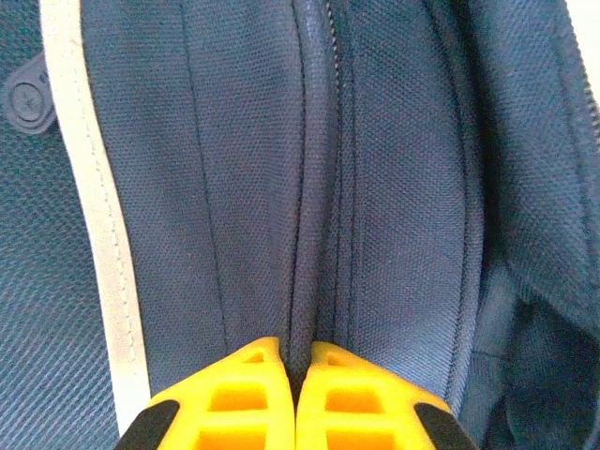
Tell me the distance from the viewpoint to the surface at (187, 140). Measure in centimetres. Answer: 9
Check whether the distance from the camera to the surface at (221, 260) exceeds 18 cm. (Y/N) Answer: N
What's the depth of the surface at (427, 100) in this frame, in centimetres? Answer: 9
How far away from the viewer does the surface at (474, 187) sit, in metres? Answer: 0.09
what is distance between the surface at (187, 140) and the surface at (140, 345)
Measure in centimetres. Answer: 6
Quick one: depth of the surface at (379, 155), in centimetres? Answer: 9
